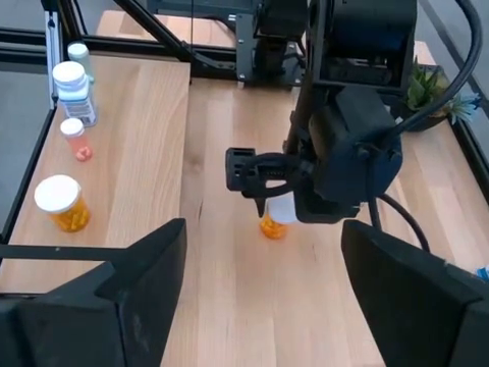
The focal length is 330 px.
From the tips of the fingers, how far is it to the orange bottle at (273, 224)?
Approximately 35.3 centimeters.
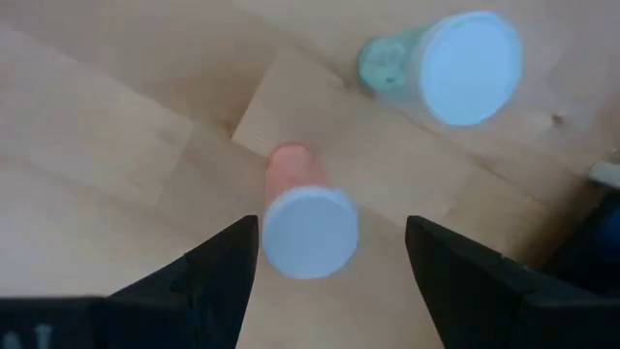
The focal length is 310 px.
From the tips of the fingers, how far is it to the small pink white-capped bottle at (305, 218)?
Approximately 3.1 centimeters.
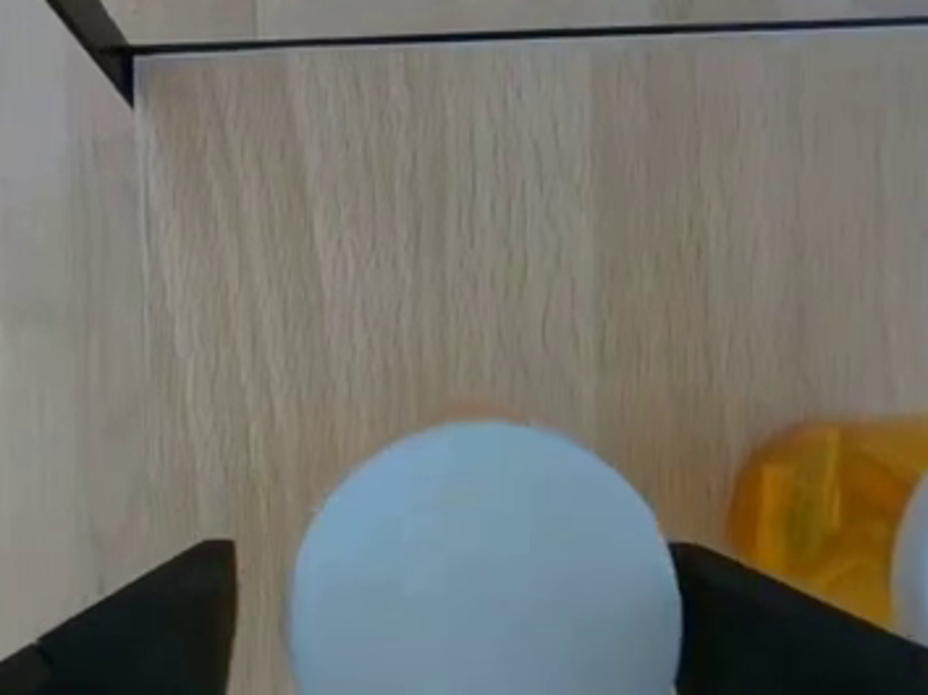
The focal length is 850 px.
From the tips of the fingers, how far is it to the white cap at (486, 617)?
Approximately 2.2 centimeters.
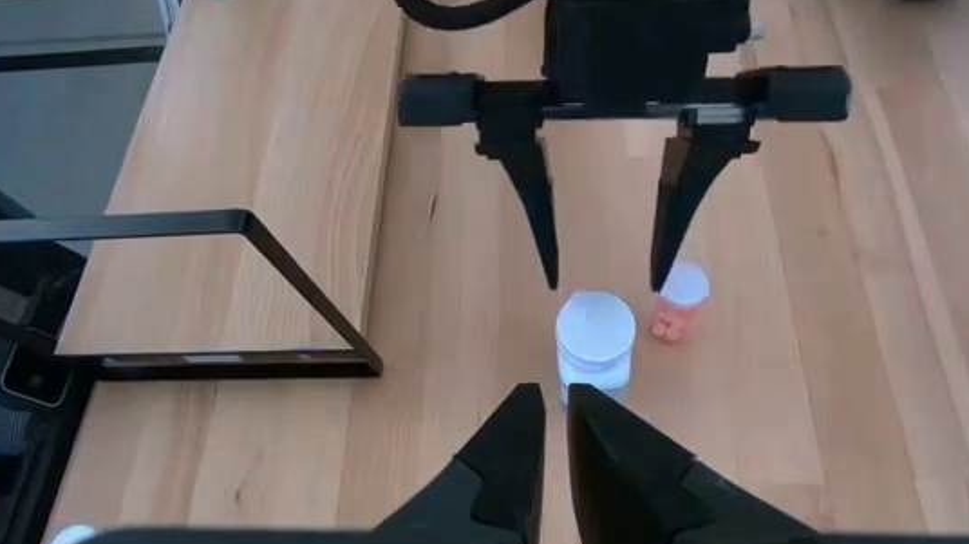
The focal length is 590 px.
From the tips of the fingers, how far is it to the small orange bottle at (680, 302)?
Approximately 22.6 centimeters.
